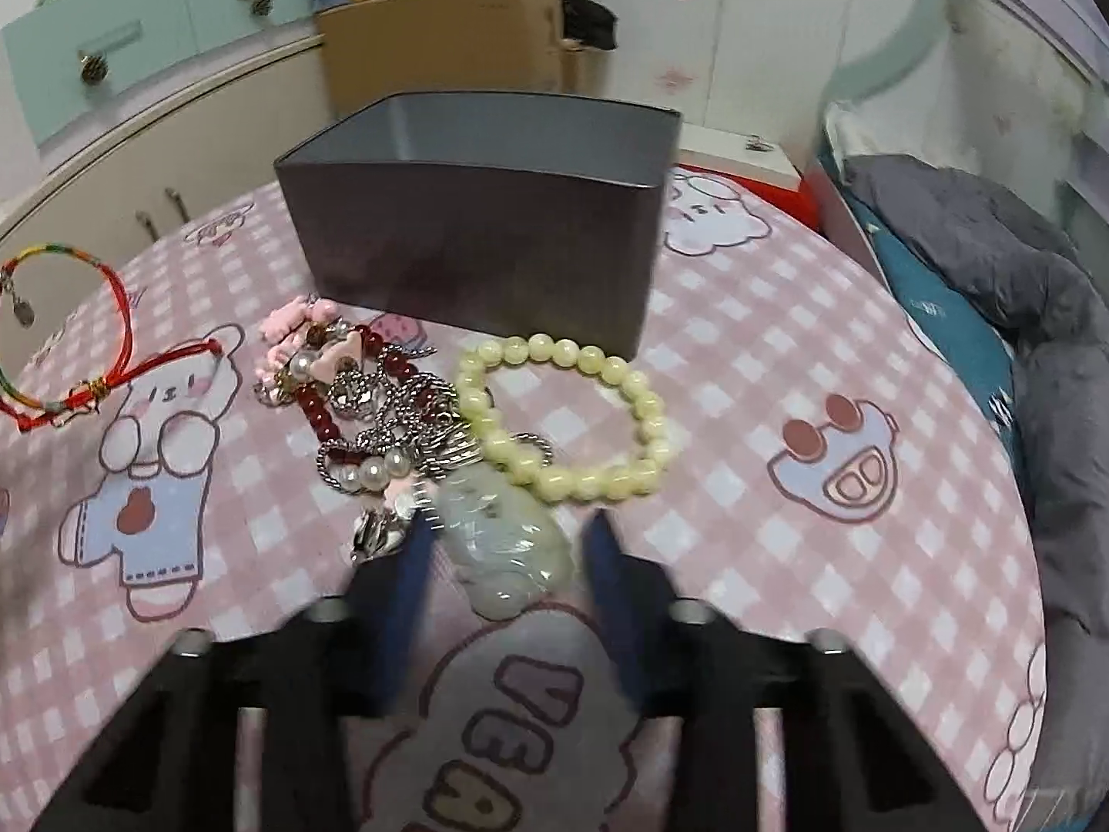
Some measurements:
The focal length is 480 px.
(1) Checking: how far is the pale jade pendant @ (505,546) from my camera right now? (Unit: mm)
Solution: 116 mm
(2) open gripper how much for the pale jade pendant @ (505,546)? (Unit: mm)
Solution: 29 mm
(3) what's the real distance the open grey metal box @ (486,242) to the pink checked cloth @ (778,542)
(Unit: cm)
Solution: 12.8 cm
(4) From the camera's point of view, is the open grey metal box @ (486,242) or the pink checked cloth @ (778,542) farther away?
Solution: the open grey metal box
